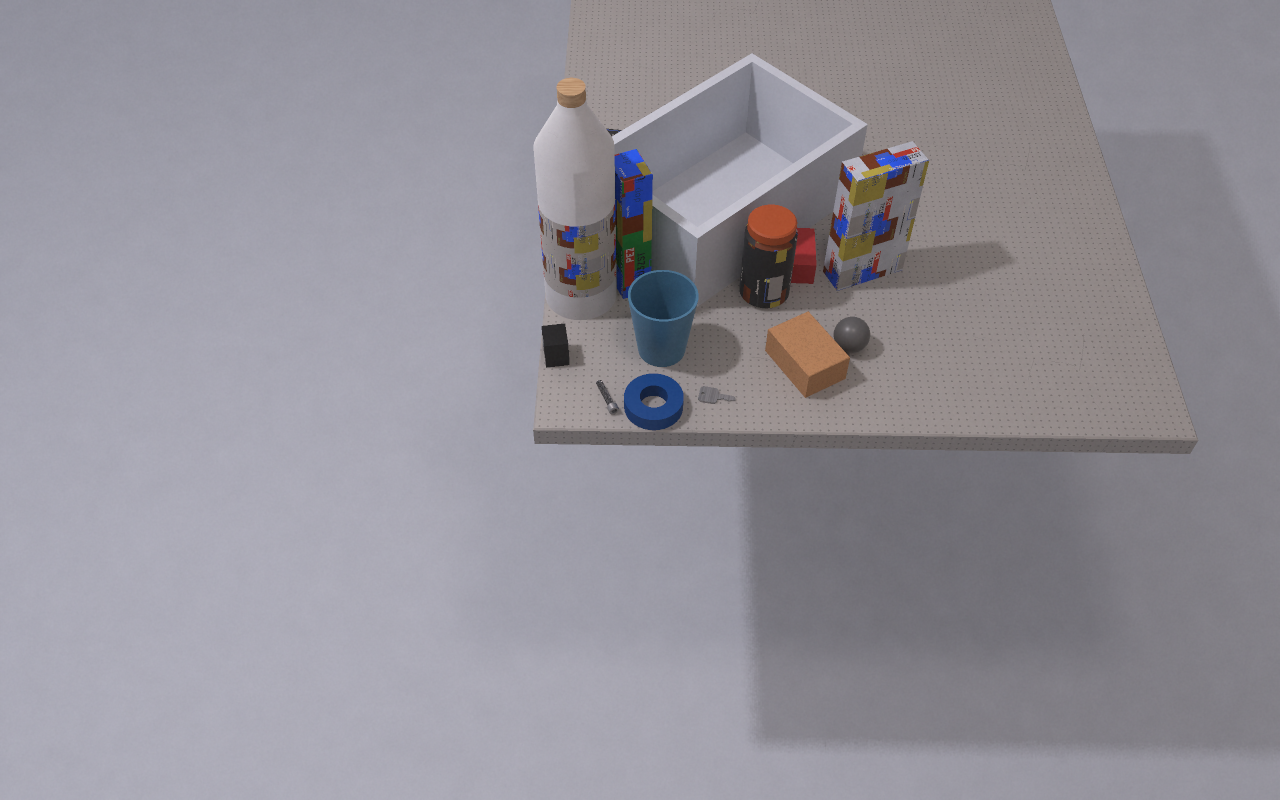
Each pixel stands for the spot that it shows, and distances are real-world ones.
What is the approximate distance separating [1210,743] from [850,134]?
1.156m

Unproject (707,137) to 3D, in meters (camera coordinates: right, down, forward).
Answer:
(0.091, -0.352, 1.635)

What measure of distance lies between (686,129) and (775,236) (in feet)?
0.891

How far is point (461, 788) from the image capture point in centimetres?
187.3

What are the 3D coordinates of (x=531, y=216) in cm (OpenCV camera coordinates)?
(-23.7, -40.1, 266.7)

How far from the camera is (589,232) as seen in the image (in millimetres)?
1369

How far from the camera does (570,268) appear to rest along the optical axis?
141.0 centimetres

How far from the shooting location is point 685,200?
1608mm

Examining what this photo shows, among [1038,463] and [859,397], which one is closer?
[859,397]

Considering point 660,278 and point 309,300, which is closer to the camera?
point 660,278

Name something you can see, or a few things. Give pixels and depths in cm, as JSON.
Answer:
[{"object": "cup", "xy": [662, 303], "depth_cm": 143.4}, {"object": "ball", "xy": [852, 334], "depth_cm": 141.7}]

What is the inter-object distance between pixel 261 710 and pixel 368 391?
661mm

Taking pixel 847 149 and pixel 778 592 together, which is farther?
pixel 778 592

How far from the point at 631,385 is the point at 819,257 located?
0.329 metres

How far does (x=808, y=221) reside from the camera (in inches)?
61.75

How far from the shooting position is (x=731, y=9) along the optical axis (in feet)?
6.178

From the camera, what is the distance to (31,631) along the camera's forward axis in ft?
6.678

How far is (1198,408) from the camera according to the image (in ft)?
7.684
